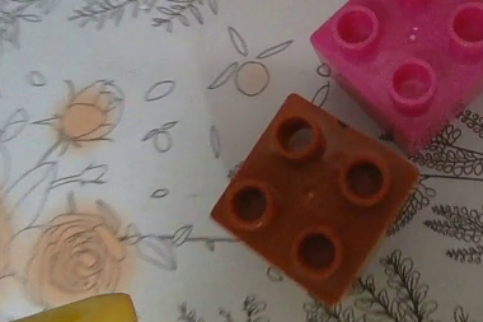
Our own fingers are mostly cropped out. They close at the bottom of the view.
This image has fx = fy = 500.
Q: Please give the horizontal and the vertical move that line up the jaws with the orange-brown lego at (317,196). Measure in mm. Roughly is fine.
A: 0 mm right, 18 mm up
Q: Quick check: fingertips to the orange-brown lego at (317,196), along the approach axis, how far, in mm? Roughly is fine.
A: about 13 mm
Q: Give the horizontal offset in the image from the fingertips to the pink lego at (418,42). Measure in mm. Roughly is fine.
A: 21 mm right
Q: In the wrist camera image, does the gripper need to move up or down to point straight at the pink lego at (418,42)?
A: up
Q: Could you estimate how far the pink lego at (418,42) is from the camera, in mm? Roughly is fine.
A: about 102 mm
